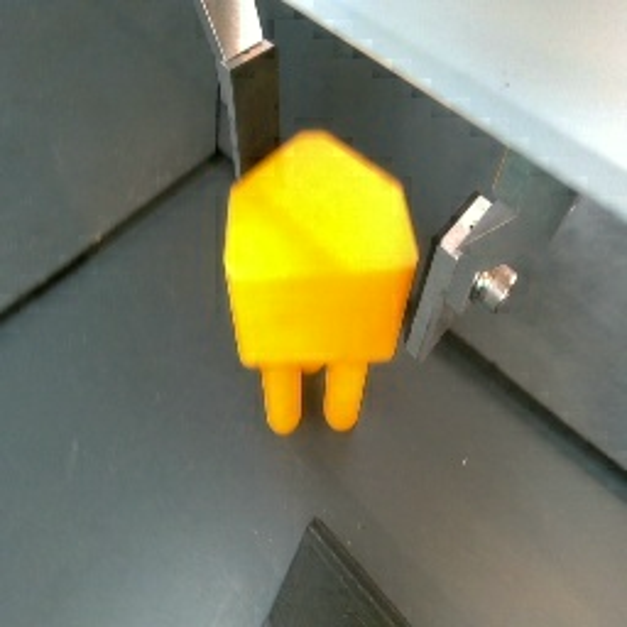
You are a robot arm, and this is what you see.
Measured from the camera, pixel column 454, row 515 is 7 inches away.
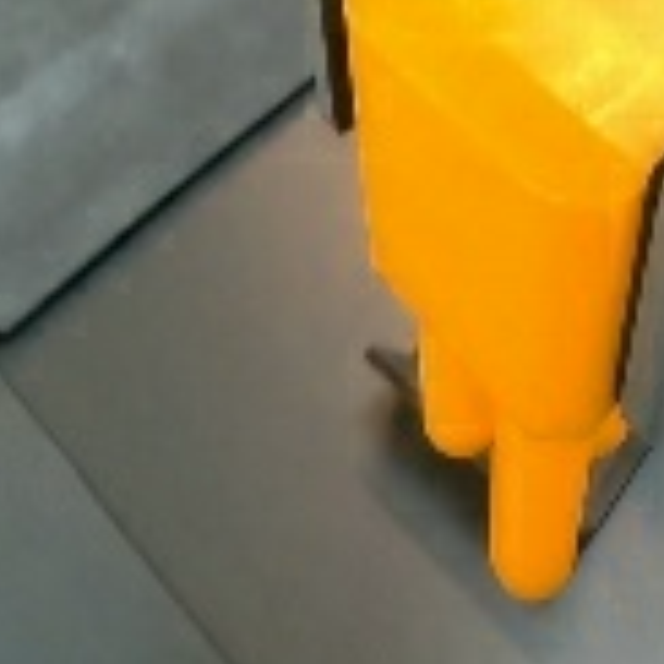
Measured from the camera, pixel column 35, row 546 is 15 inches away.
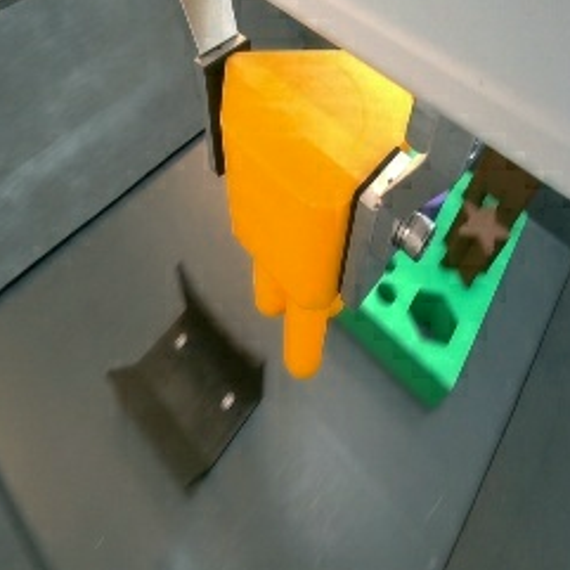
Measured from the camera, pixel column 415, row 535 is 14 inches away.
